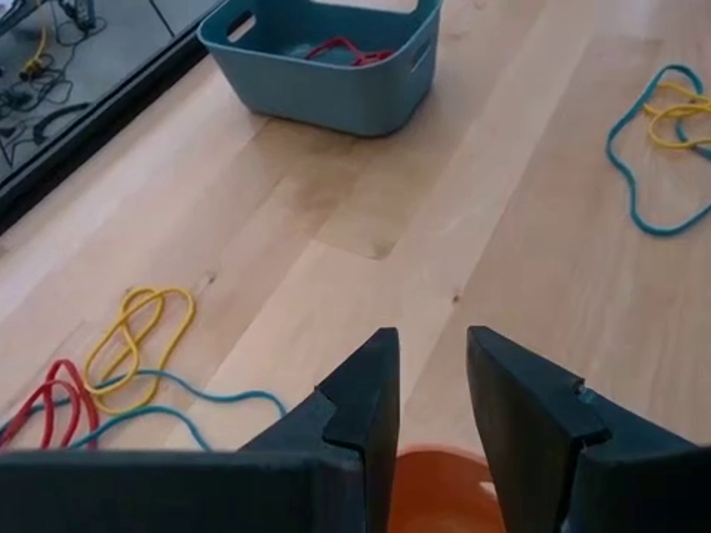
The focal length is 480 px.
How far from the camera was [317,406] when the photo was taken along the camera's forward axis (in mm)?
68

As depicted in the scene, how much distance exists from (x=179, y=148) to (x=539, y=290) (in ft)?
0.886

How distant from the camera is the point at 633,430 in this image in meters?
0.059

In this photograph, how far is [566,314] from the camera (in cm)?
22.4

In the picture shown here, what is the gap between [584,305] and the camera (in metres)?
0.225

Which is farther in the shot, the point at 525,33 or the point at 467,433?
the point at 525,33

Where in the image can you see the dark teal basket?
(323, 59)

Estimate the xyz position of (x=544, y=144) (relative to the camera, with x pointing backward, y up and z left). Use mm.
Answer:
(-292, 76, -118)

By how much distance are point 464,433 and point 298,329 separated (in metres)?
0.097

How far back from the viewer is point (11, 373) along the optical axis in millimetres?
268

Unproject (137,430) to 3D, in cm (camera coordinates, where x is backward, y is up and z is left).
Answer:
(-23.3, -7.8, 10.4)

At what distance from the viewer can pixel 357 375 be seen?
0.259 ft

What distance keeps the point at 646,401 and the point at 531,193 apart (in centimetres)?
12.8

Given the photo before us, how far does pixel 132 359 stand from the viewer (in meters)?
0.257

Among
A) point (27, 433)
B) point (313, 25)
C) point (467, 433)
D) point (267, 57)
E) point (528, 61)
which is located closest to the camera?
point (467, 433)

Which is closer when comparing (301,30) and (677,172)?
(677,172)

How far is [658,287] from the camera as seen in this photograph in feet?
0.729

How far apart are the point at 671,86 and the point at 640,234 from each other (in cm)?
13.0
